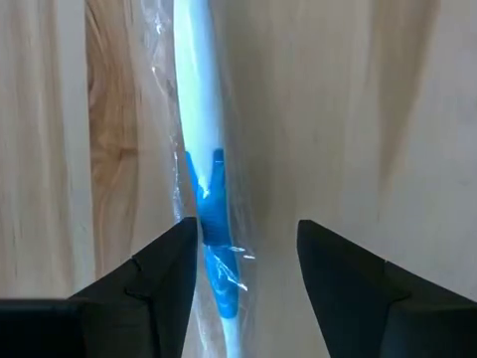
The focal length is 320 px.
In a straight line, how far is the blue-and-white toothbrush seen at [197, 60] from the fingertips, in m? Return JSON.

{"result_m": 0.060}

